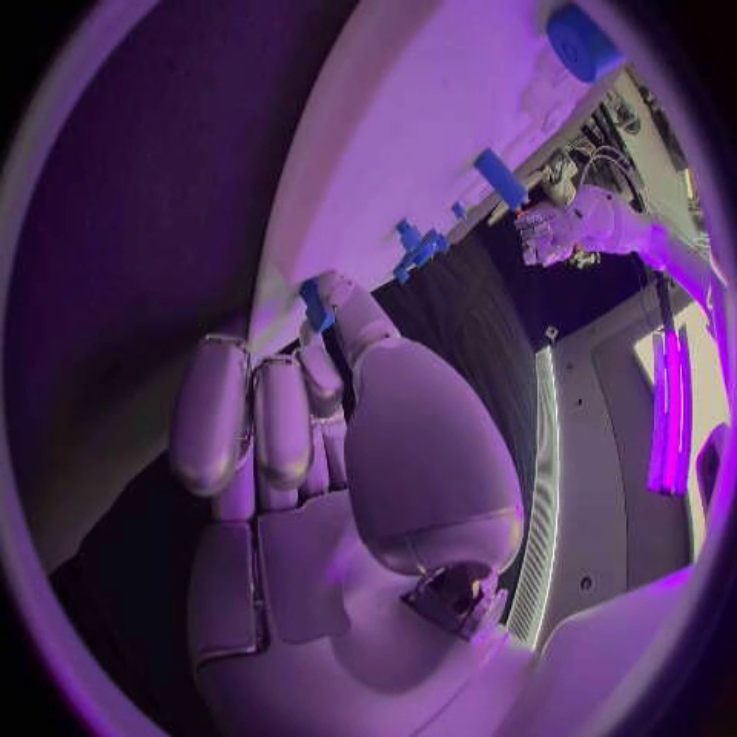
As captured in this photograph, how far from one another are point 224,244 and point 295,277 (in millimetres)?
30

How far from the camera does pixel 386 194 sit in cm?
7.5

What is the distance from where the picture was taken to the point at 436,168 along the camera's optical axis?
80 mm

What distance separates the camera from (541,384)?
6.151 ft

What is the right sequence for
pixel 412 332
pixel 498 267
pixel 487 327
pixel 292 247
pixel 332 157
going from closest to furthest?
pixel 332 157 < pixel 292 247 < pixel 412 332 < pixel 487 327 < pixel 498 267

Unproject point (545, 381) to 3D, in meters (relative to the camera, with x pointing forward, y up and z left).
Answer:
(1.862, -0.126, -2.125)

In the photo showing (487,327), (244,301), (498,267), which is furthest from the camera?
(498,267)

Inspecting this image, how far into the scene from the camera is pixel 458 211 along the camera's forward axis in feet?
0.70

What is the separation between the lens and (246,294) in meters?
0.09

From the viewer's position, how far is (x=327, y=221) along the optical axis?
0.07 meters

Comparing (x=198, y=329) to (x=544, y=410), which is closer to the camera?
(x=198, y=329)

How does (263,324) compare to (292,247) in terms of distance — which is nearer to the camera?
(292,247)

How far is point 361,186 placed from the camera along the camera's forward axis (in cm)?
6.0

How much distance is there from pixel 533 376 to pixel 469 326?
1448mm

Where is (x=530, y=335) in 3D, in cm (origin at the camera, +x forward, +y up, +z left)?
(221.3, 34.7, -221.7)

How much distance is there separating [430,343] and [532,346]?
2384 millimetres

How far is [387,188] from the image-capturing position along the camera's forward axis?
72 millimetres

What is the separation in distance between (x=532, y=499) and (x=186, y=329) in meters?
1.86

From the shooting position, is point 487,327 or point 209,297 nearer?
point 209,297

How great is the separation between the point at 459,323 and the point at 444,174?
3.848ft

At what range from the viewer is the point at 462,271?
143.8cm

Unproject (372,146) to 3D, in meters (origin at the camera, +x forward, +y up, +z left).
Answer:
(0.046, 0.051, -0.002)

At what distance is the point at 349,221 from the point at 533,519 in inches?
69.09
